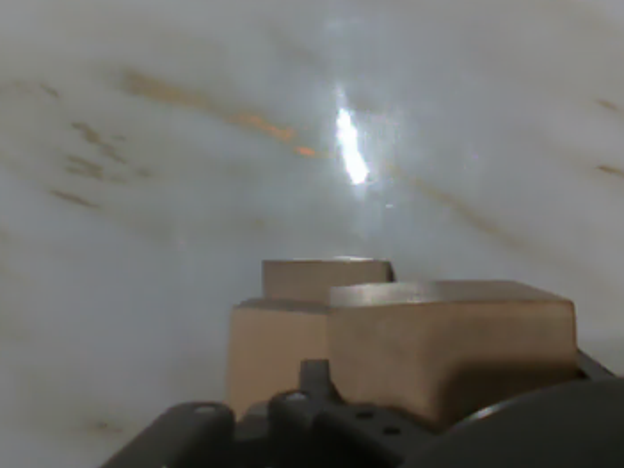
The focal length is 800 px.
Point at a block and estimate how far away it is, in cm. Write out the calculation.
Pixel: (299, 280)
Endpoints: (263, 282), (391, 279)
Span in pixels = √((391 - 263)² + (282 - 279)²) = 128 px
Real span ≈ 6.0 cm
Depth = focal length · real span / span in pixels = 800 · 6.0 / 128 = 37.5 cm
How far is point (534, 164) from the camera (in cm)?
42.4
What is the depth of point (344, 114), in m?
0.44
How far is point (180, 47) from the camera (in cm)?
45.2
